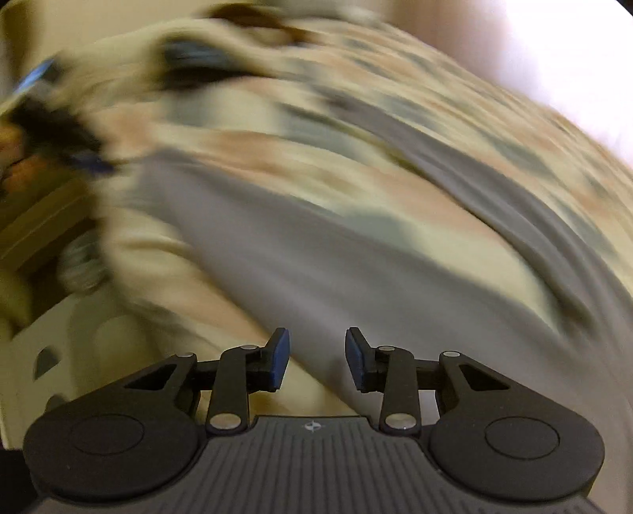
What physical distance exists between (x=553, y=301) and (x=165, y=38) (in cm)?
80.5

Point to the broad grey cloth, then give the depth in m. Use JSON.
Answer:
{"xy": [316, 253], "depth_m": 0.282}

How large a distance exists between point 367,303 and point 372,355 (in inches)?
5.59

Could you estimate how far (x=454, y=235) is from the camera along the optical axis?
0.303 meters

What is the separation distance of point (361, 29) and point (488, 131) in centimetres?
84.3

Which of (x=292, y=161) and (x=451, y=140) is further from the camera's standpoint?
(x=451, y=140)

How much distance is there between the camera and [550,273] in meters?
0.263

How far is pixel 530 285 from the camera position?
10.33 inches

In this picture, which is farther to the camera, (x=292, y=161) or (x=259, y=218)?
(x=292, y=161)

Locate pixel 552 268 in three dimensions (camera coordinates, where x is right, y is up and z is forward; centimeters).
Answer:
(28.2, 0.1, 26.6)

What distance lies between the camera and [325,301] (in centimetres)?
24.2

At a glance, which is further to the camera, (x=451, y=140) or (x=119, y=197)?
(x=451, y=140)

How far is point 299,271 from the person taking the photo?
266mm

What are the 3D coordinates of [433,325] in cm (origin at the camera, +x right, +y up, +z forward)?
(9.7, -4.6, 22.4)

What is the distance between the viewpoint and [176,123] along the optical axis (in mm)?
478

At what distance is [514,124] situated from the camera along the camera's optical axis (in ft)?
2.110

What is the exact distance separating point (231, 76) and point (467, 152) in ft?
1.723

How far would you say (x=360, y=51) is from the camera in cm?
79.0
